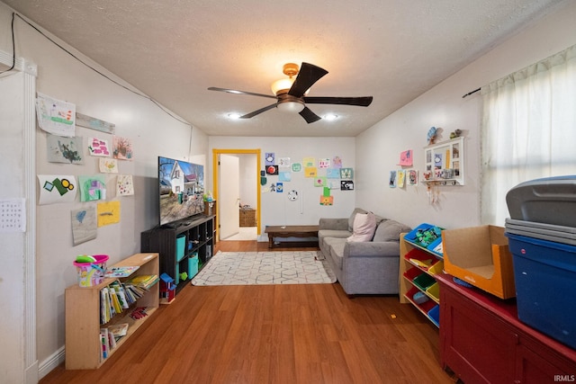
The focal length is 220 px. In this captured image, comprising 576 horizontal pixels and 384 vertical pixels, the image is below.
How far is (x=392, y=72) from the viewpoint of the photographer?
82.2 inches

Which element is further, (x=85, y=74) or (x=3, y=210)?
(x=85, y=74)

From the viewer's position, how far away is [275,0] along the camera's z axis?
1.26 m

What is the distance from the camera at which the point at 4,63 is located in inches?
50.9

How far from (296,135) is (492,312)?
4060mm

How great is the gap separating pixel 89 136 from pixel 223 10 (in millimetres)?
1524

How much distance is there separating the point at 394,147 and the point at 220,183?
356 cm

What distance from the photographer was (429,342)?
1.88m

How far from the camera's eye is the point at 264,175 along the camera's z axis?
4.92 metres

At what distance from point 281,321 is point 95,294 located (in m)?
1.52

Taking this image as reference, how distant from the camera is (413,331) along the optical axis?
2023mm

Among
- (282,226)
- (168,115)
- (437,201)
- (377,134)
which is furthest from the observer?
(282,226)

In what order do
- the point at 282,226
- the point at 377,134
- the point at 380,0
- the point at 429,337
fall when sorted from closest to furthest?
1. the point at 380,0
2. the point at 429,337
3. the point at 377,134
4. the point at 282,226

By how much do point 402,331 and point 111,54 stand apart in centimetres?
344

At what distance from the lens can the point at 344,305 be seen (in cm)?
245

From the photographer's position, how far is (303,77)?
1597 mm

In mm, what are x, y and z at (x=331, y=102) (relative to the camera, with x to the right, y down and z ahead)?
(398, -813, 2039)

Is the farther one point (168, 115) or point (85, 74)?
point (168, 115)

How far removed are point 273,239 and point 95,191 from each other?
3190mm

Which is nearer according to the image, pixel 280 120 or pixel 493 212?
pixel 493 212

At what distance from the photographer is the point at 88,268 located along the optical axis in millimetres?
1639

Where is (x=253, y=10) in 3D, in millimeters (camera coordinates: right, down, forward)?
(-206, -1083, 1332)

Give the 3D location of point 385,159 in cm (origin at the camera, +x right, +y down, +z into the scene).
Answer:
(155, -52, 356)
